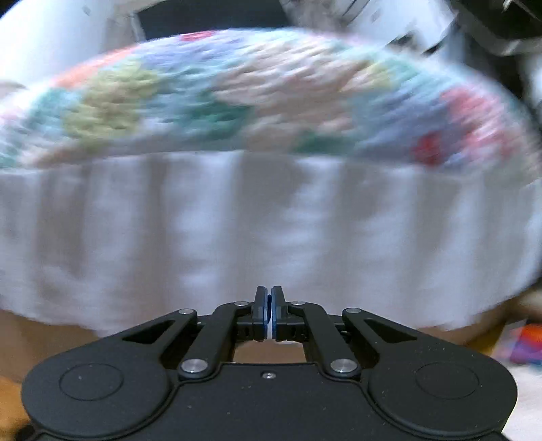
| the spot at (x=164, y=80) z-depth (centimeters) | 21.7 |
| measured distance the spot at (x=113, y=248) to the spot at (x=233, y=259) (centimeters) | 13.6 |
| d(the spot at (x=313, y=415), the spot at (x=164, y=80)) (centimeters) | 29.4 |
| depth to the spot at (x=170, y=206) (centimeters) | 24.3 |
